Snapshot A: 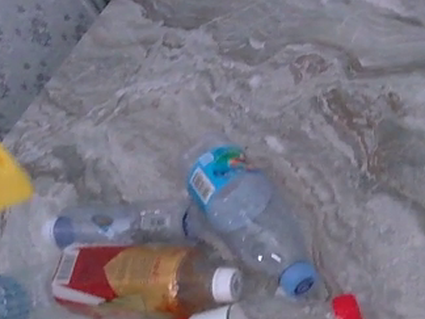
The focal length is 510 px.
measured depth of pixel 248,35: 28.0 in
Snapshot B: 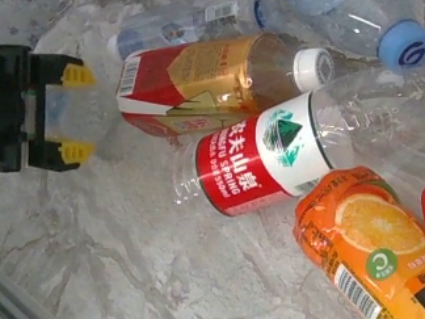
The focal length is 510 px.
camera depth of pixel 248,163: 13.0 in
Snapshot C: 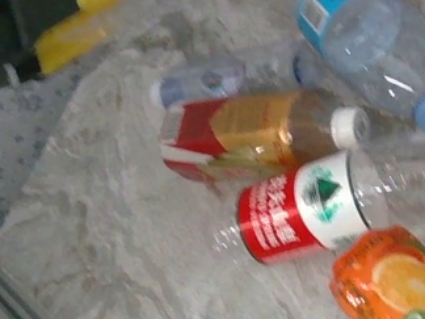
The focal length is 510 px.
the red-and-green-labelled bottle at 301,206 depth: 13.2 in
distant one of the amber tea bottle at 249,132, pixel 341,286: the amber tea bottle at 249,132
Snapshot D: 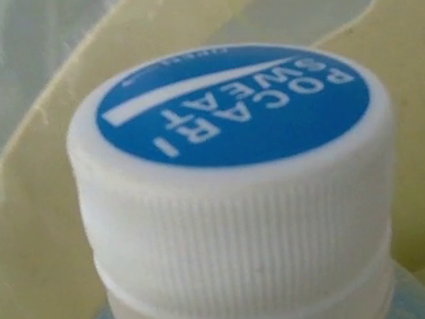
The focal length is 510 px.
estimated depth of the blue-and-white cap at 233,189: 1.9 in
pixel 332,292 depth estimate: 2.2 in
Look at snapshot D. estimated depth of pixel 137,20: 5.8 in
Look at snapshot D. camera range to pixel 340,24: 6.7 in
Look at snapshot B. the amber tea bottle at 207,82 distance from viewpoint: 15.1 in
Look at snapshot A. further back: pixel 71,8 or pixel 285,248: pixel 71,8
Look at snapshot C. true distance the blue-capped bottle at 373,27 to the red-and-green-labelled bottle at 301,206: 5.6 in
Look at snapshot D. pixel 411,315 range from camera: 2.7 in
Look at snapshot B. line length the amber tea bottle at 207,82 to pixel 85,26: 13.1 in
